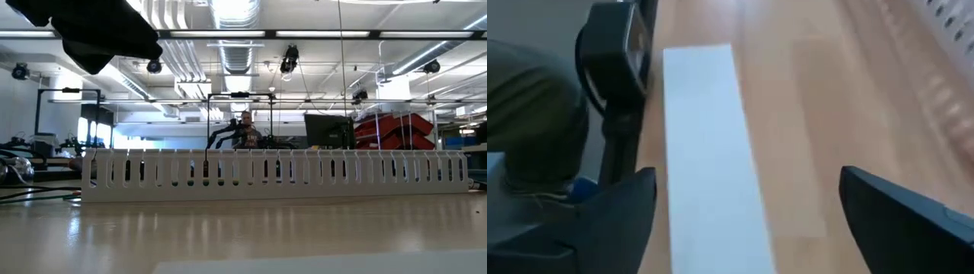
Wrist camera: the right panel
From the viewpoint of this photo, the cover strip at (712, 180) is 0.202 m away.
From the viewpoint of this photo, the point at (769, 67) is 0.250 m away.
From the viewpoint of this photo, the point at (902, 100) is 0.242 m away.
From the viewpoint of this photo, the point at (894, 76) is 0.254 m away.
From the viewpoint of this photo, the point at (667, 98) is 0.229 m away.
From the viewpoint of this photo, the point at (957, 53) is 0.270 m away.
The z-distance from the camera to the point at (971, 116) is 0.238 m.
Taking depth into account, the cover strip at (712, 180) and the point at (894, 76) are 0.172 m apart.
